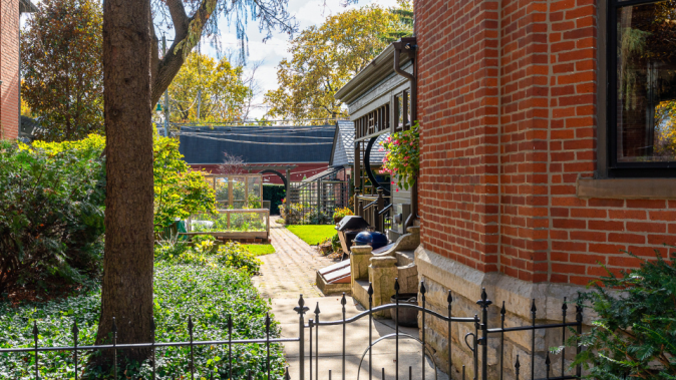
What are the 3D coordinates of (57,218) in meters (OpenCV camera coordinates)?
(-4.09, 0.41, 8.30)

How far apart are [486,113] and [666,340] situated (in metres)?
2.46

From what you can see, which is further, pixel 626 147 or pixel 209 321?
pixel 209 321

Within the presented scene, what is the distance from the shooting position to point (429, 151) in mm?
6374

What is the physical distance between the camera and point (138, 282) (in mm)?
4810

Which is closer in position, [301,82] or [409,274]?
[409,274]

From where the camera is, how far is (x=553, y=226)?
173 inches

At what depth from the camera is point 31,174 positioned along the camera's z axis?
8110 millimetres

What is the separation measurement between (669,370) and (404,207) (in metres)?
7.12

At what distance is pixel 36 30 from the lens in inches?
780

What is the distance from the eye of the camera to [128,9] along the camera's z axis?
4.67 metres

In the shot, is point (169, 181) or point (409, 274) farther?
point (169, 181)

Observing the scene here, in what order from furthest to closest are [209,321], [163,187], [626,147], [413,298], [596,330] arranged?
[163,187]
[413,298]
[209,321]
[626,147]
[596,330]

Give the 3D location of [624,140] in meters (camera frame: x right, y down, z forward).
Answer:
(1.99, -0.34, 4.23)

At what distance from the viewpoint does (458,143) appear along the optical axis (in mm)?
5518

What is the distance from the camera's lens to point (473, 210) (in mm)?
5157

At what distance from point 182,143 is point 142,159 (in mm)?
31433

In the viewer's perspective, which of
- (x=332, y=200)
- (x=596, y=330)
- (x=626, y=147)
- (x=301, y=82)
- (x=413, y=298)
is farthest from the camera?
(x=301, y=82)

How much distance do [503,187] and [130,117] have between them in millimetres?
3111

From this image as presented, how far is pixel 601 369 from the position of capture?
3.27 meters

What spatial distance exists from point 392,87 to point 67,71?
13871 millimetres

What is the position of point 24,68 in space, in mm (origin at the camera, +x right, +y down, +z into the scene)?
(-10916, -4231, 19838)

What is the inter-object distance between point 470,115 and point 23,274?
20.9ft
